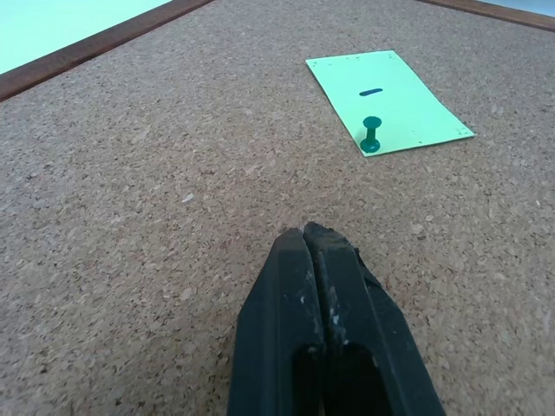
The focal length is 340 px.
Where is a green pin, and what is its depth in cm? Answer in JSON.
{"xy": [368, 145], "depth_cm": 13.6}
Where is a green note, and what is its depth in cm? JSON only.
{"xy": [373, 84], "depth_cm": 16.7}
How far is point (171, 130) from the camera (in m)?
0.142
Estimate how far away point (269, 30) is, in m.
0.205
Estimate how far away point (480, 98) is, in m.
0.163
